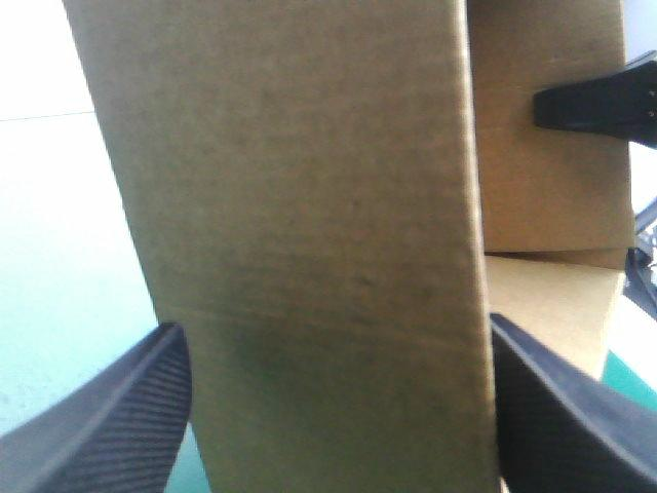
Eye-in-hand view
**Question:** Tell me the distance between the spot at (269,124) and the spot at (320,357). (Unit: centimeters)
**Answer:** 5cm

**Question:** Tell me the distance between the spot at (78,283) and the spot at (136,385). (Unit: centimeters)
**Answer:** 38cm

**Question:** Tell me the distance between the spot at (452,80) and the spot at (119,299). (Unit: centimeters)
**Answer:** 42cm

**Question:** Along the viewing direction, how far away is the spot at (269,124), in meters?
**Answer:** 0.10m

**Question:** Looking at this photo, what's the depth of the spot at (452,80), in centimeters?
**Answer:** 8cm

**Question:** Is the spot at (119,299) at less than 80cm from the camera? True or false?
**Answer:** true

